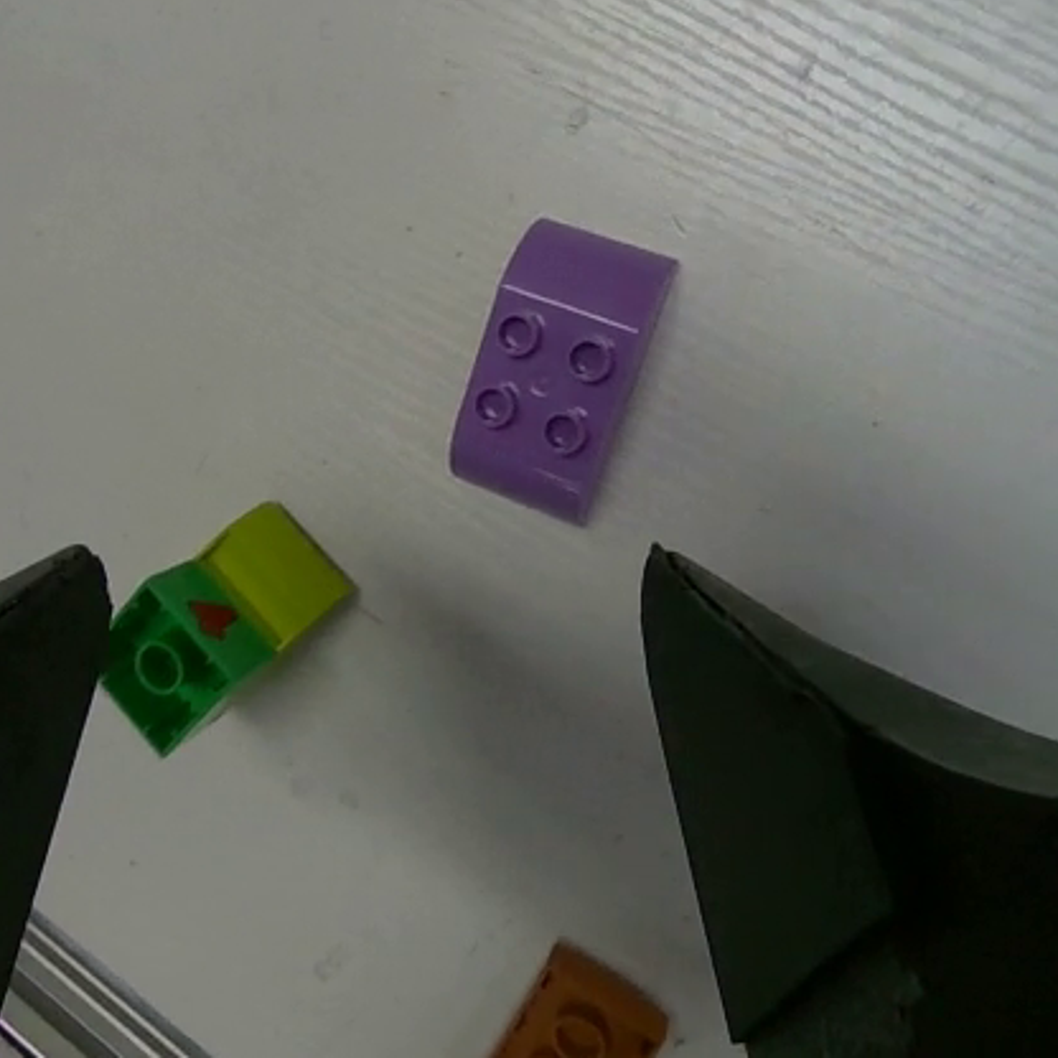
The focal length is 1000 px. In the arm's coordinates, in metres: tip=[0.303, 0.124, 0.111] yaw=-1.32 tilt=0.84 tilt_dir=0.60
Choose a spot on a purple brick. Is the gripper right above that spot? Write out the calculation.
Purple brick: pixel (581, 296)
Going straight down, the gripper lands at: (513, 499)
Offset right in the picture ~ 0.015 m
Offset up in the picture ~ 0.044 m
Picture right, in the arm's axes = (cos(yaw), sin(yaw)) = (cos(-1.32), sin(-1.32)) = (0.248, -0.969)
Picture up, in the arm's axes = (-sin(yaw), cos(yaw)) = (0.969, 0.248)
Move = offset right * picture right + offset up * picture up = 0.015 * (0.248, -0.969) + 0.044 * (0.969, 0.248) = (0.046, -0.004) m
New position = tip + move = (0.303, 0.124) + (0.046, -0.004) = (0.349, 0.120) m
Length of the move = sqrt(0.046**2 + (-0.004)**2) = 0.046 m
Lined up (within 0.02 m)? 0.046 >= 0.02, so no
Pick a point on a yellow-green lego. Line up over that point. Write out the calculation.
Yellow-green lego: pixel (265, 560)
Going straight down, the gripper lands at: (513, 499)
Offset right in the picture ~ -0.063 m
Offset up in the picture ~ -0.020 m
Picture right, in the arm's axes = (cos(yaw), sin(yaw)) = (cos(-1.32), sin(-1.32)) = (0.248, -0.969)
Picture up, in the arm's axes = (-sin(yaw), cos(yaw)) = (0.969, 0.248)
Move = offset right * picture right + offset up * picture up = -0.063 * (0.248, -0.969) + (-0.020) * (0.969, 0.248) = (-0.035, 0.056) m
New position = tip + move = (0.303, 0.124) + (-0.035, 0.056) = (0.268, 0.180) m
Length of the move = sqrt((-0.035)**2 + 0.056**2) = 0.066 m
Lined up before the move (within 0.02 m)? 0.066 >= 0.02, so no
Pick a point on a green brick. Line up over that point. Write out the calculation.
Green brick: pixel (186, 649)
Going straight down, the gripper lands at: (513, 499)
Offset right in the picture ~ -0.072 m
Offset up in the picture ~ -0.037 m
Picture right, in the arm's axes = (cos(yaw), sin(yaw)) = (cos(-1.32), sin(-1.32)) = (0.248, -0.969)
Picture up, in the arm's axes = (-sin(yaw), cos(yaw)) = (0.969, 0.248)
Move = offset right * picture right + offset up * picture up = -0.072 * (0.248, -0.969) + (-0.037) * (0.969, 0.248) = (-0.054, 0.061) m
New position = tip + move = (0.303, 0.124) + (-0.054, 0.061) = (0.249, 0.185) m
Length of the move = sqrt((-0.054)**2 + 0.061**2) = 0.081 m
Lined up before the move (within 0.02 m)? 0.081 >= 0.02, so no
